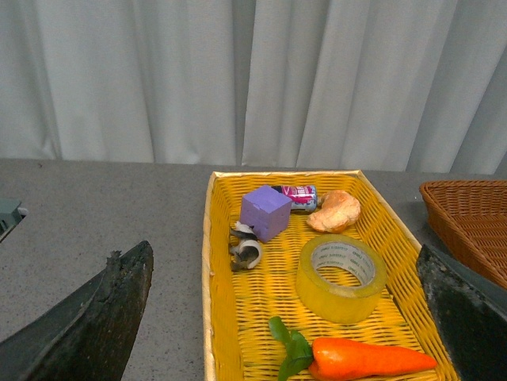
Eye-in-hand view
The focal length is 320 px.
In the direction the fingers point, how far is the tape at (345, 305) ahead of the jaws? I need it in centimetres. Number only.
17.5

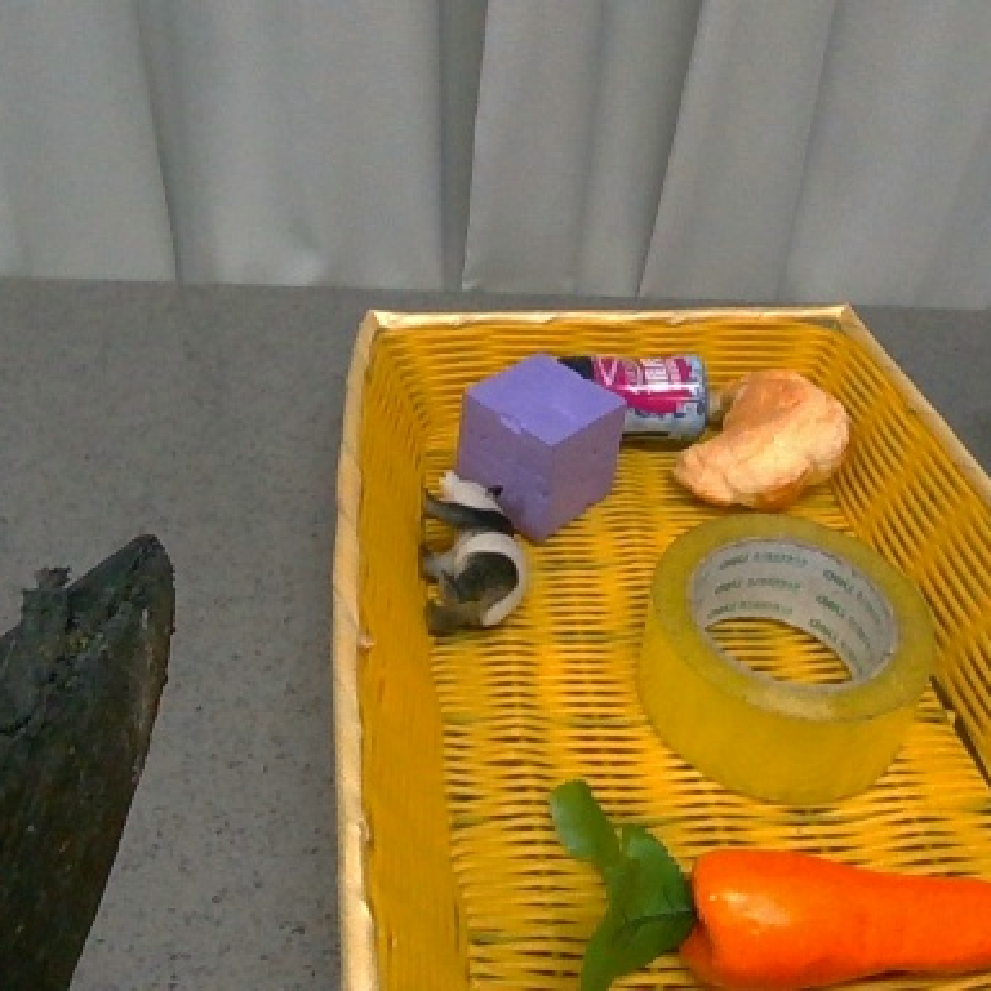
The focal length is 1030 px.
In the direction the fingers point, how far is the tape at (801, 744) ahead of the jaws? I need it in centimetres. Number only.
17.5

